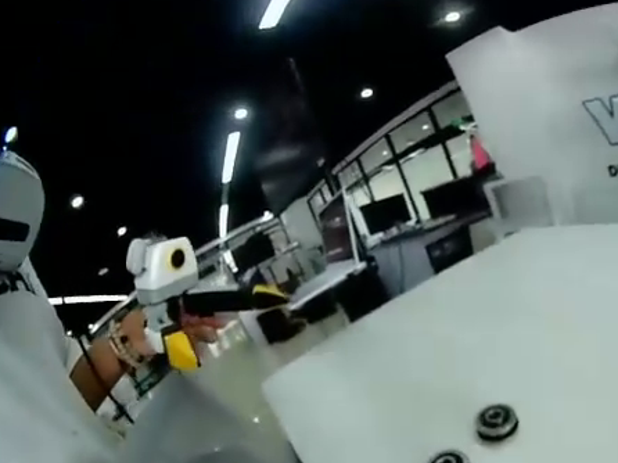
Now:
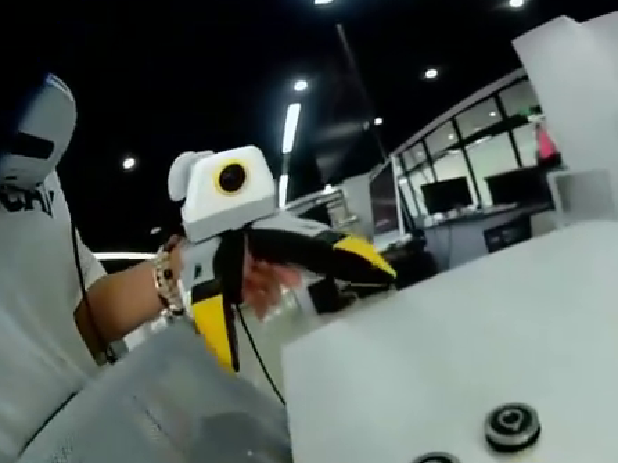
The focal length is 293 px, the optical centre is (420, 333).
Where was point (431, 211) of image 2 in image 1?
[372, 231]
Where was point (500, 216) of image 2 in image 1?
[440, 230]
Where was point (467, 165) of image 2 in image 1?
[402, 180]
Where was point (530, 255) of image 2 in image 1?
[479, 269]
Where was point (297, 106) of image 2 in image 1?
[236, 134]
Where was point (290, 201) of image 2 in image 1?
[230, 231]
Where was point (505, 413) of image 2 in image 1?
[489, 412]
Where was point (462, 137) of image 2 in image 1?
[396, 153]
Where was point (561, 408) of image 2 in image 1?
[530, 401]
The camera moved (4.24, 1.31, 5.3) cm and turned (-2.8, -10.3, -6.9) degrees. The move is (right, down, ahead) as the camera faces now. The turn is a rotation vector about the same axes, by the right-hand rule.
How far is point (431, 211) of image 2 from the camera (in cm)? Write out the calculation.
In image 1: (372, 231)
Lens distortion: too large to triangulate
Estimated depth ~ 265.1 cm
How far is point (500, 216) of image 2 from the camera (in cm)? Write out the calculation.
In image 1: (440, 230)
Lens distortion: too large to triangulate
Estimated depth ~ 210.3 cm
